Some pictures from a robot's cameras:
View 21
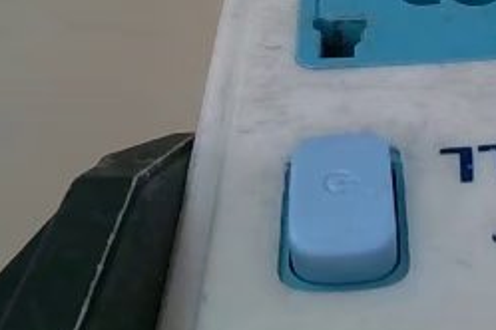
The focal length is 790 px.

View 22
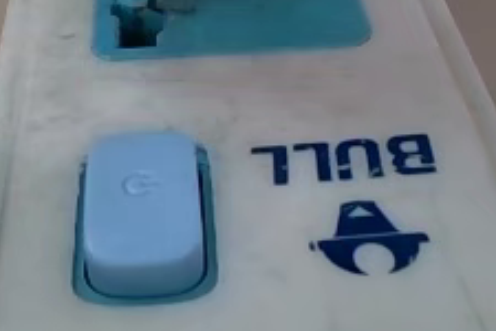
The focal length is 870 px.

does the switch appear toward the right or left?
Left.
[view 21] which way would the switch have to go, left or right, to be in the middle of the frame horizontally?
Left.
